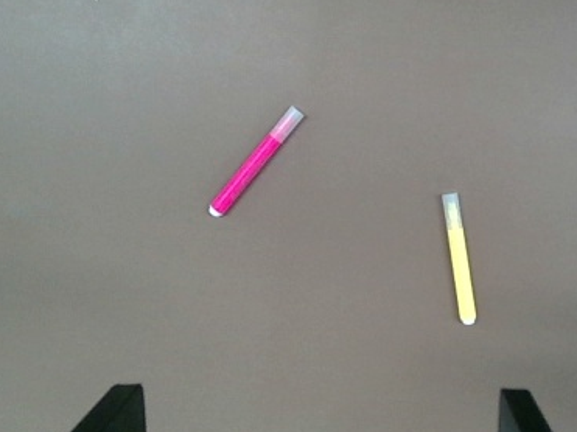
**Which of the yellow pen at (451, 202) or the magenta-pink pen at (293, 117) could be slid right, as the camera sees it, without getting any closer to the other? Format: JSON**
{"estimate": "the yellow pen"}

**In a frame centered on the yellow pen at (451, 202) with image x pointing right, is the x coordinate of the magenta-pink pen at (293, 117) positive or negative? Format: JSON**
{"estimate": "negative"}

